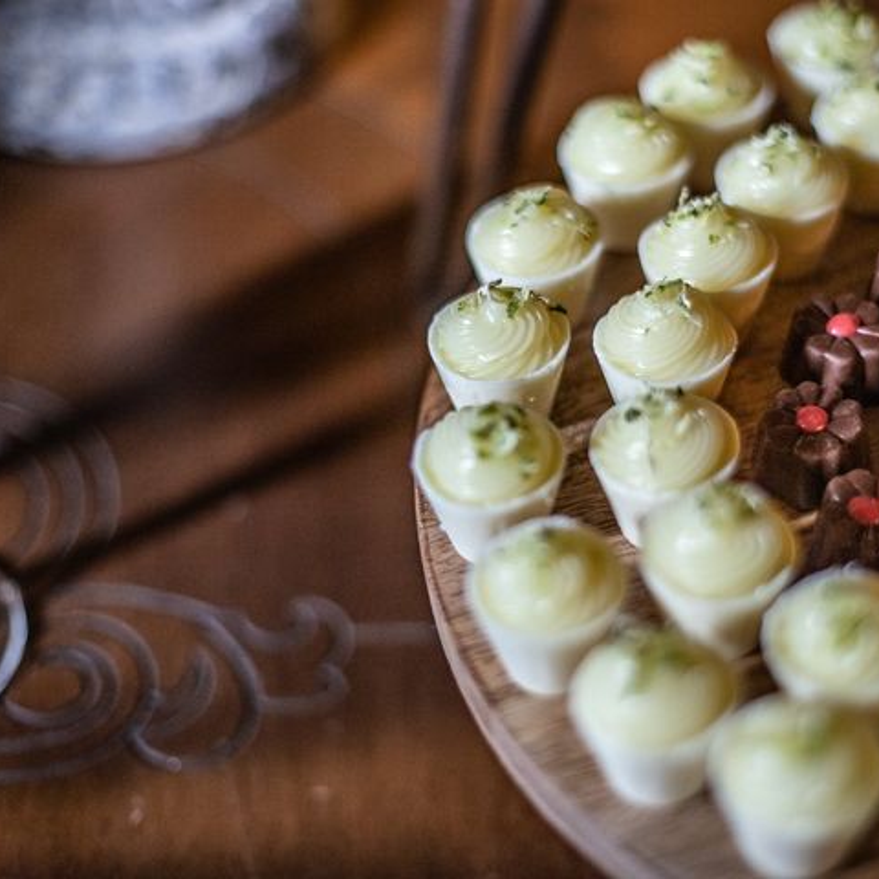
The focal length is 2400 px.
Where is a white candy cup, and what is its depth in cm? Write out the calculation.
Location: (716, 612)
Edge pixels: (651, 594), (760, 618)
Apparent size = √((760 - 651)² + (618 - 594)²) = 112 px
Actual size ≈ 2.4 cm
Depth = focal length · actual size / apparent size = 2400 · 2.4 / 112 = 51.4 cm
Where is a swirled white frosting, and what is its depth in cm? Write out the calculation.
Location: (651, 689)
Edge pixels: (570, 693), (735, 685)
Apparent size = √((735 - 570)² + (693 - 685)²) = 165 px
Actual size ≈ 3.3 cm
Depth = focal length · actual size / apparent size = 2400 · 3.3 / 165 = 48.0 cm
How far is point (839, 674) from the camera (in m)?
0.486
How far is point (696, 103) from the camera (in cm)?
62.4
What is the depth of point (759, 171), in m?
0.594
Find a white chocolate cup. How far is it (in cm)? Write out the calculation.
Location: (484, 515)
Edge pixels: (431, 506), (553, 504)
Apparent size = √((553 - 431)² + (506 - 504)²) = 122 px
Actual size ≈ 2.7 cm
Depth = focal length · actual size / apparent size = 2400 · 2.7 / 122 = 53.1 cm
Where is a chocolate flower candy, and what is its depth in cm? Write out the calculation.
Location: (808, 442)
Edge pixels: (771, 493), (841, 396)
Apparent size = √((841 - 771)² + (493 - 396)²) = 120 px
Actual size ≈ 2.7 cm
Depth = focal length · actual size / apparent size = 2400 · 2.7 / 120 = 54.0 cm
